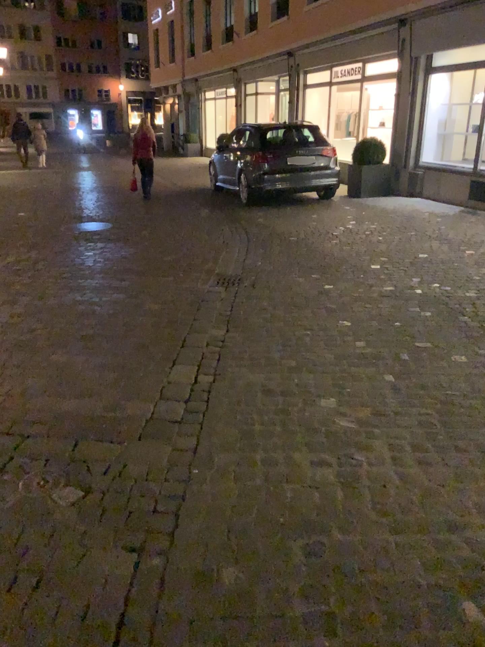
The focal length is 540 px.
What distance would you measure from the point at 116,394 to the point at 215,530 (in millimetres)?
1160

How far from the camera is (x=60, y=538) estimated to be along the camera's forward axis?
184 centimetres

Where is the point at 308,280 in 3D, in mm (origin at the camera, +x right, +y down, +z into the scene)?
(613, -329, 4934)

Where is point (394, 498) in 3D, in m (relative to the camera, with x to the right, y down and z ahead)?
(0.57, 0.67, 1.99)

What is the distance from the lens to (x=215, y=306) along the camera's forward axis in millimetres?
4293

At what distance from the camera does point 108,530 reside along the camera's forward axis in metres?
1.89

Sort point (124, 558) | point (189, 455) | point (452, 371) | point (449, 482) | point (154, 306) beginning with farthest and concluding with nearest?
1. point (154, 306)
2. point (452, 371)
3. point (189, 455)
4. point (449, 482)
5. point (124, 558)

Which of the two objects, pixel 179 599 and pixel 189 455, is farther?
pixel 189 455

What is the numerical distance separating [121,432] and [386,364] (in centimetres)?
158

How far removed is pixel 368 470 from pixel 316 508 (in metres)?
0.33

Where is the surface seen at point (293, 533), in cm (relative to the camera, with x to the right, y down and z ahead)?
(18, 74, 185)

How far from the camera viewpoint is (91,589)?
1647 millimetres

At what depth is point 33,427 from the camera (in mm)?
2504

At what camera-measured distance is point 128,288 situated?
4668 mm

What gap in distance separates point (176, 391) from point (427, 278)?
2915 millimetres

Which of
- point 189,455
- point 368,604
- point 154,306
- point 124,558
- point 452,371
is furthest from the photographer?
point 154,306

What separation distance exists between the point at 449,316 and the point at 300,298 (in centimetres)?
116

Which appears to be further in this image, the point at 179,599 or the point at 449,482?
the point at 449,482

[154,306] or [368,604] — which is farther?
[154,306]

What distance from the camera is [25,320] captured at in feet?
12.7

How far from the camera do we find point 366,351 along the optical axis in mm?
3352

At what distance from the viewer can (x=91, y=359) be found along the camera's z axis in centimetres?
325

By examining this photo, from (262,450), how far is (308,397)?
0.55 m
